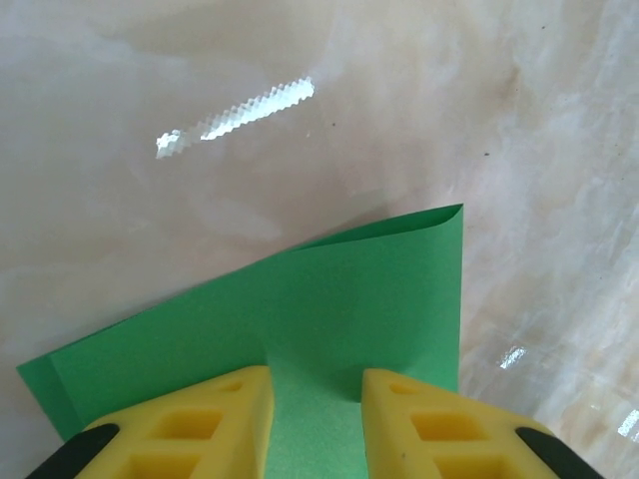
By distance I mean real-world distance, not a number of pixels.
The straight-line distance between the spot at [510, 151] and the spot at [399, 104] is 4.8cm.
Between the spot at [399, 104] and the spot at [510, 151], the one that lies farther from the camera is the spot at [510, 151].
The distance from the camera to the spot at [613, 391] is 21.9cm.
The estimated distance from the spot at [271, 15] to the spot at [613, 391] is 26.2cm.
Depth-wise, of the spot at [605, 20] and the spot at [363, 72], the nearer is the spot at [363, 72].
